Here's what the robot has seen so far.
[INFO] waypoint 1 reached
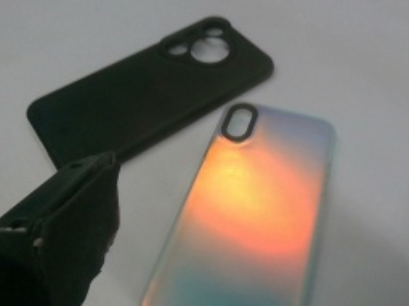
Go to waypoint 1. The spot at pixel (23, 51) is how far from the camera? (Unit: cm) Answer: 28.3 cm
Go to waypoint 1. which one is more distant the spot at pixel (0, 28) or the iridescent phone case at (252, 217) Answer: the spot at pixel (0, 28)
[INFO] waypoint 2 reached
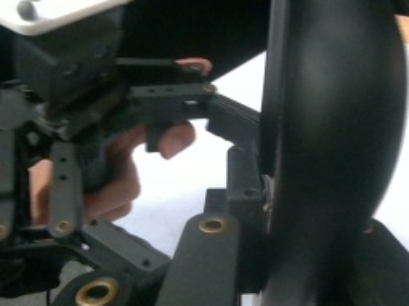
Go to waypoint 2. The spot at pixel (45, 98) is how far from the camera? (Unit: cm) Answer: 16.9 cm
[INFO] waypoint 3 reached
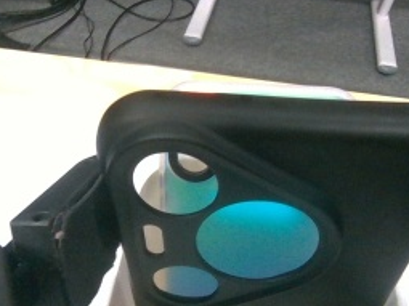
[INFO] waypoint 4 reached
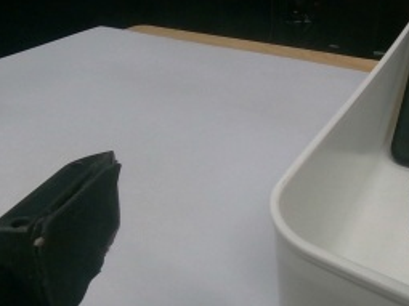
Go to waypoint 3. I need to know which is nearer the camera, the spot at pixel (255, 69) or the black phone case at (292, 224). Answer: the black phone case at (292, 224)
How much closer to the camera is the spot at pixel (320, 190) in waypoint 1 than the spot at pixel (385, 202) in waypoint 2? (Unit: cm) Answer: 9.9 cm
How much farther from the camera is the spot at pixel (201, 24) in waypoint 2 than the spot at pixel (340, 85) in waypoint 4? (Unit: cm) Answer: 74.0 cm
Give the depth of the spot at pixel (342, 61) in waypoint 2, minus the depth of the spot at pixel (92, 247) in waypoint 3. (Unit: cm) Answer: -4.1 cm
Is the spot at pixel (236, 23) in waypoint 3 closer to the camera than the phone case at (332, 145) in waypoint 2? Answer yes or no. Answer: no
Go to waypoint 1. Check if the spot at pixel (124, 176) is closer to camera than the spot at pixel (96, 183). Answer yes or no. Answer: no
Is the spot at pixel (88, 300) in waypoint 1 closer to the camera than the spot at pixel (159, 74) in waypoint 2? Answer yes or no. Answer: yes
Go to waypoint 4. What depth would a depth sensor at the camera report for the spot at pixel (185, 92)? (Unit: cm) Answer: 40.6 cm
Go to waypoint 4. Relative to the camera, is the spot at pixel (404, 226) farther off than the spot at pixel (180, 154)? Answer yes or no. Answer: no
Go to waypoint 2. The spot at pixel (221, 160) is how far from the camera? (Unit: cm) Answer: 42.8 cm
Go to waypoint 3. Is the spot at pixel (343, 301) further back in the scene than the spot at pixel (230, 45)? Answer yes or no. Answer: no
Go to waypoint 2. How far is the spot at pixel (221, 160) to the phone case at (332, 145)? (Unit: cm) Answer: 38.6 cm
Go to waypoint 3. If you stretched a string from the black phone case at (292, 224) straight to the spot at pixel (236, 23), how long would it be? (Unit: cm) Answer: 149.4 cm
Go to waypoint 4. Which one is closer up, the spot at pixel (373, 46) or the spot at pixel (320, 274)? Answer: the spot at pixel (320, 274)
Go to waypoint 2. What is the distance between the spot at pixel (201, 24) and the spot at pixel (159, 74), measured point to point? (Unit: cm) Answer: 96.6 cm
